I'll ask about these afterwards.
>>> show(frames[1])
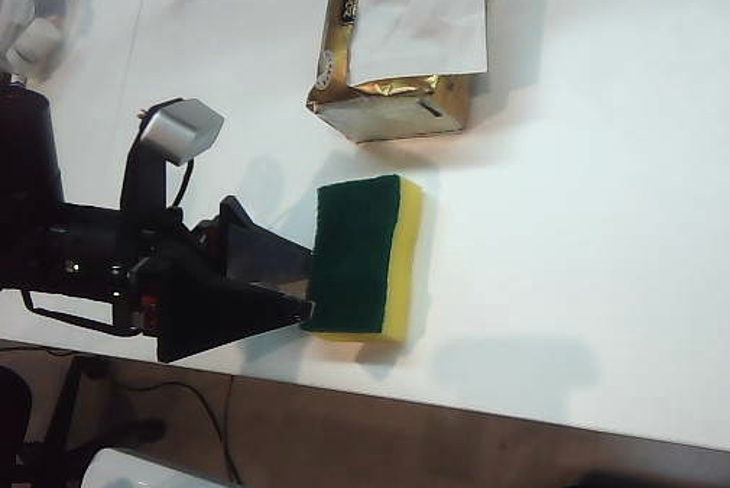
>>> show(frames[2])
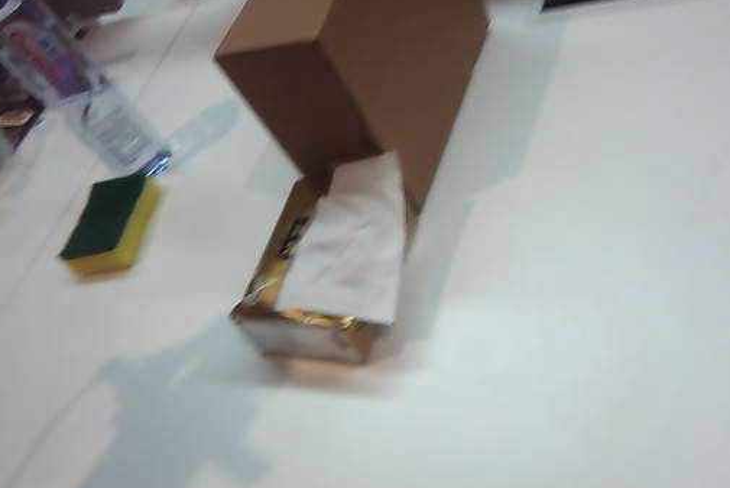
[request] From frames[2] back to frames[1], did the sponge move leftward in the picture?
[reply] no
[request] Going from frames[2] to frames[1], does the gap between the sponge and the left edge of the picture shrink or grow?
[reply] grow
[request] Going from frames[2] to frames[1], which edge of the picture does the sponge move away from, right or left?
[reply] left
